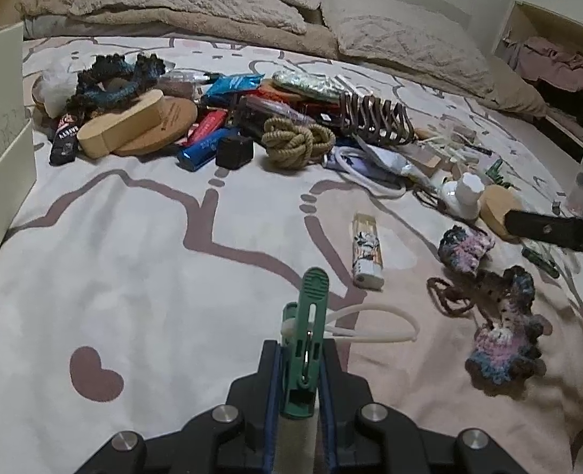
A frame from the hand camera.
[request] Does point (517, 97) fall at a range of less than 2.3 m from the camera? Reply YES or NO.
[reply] YES.
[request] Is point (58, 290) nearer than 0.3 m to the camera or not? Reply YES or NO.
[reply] YES.
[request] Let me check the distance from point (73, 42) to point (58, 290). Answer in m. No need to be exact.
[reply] 0.75 m.
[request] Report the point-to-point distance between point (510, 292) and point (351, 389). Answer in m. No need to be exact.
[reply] 0.20 m.
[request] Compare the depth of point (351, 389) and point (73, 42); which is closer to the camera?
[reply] Point (351, 389).
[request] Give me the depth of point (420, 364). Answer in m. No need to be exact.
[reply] 0.16 m.
